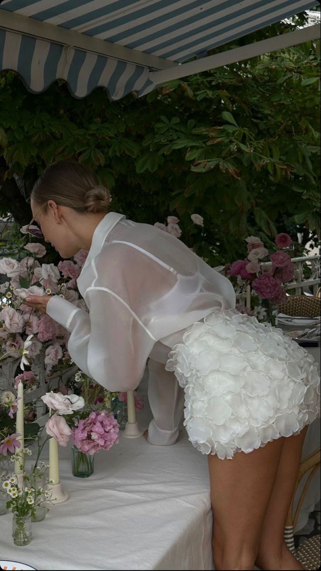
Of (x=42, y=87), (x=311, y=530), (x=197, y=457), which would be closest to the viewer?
(x=197, y=457)

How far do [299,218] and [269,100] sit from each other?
28.8 inches

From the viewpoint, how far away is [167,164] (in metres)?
3.04

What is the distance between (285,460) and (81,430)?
55 cm

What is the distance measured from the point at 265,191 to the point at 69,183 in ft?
7.27

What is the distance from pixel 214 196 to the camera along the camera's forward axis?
9.53 ft

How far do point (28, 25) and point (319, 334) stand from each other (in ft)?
7.23

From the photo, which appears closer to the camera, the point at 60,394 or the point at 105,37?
the point at 60,394

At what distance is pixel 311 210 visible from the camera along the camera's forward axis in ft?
10.7

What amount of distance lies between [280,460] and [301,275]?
321 centimetres

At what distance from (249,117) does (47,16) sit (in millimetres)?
1461

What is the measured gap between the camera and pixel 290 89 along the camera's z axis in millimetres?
3473

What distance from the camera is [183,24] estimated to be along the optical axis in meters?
2.40

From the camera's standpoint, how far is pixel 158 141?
2.77 metres

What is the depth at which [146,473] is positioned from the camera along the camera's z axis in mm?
1576

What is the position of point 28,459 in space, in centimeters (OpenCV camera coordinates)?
(-37, 49, 165)

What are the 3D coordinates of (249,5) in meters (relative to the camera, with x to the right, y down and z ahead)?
(0.36, -1.12, 2.33)

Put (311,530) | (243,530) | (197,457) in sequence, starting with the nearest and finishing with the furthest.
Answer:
1. (243,530)
2. (197,457)
3. (311,530)

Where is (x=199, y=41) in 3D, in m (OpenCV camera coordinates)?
(0.17, -1.09, 2.61)

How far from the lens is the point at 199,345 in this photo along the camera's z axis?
1446mm

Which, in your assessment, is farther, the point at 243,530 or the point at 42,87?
the point at 42,87

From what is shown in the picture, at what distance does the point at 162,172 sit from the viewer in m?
3.10

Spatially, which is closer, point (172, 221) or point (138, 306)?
point (138, 306)
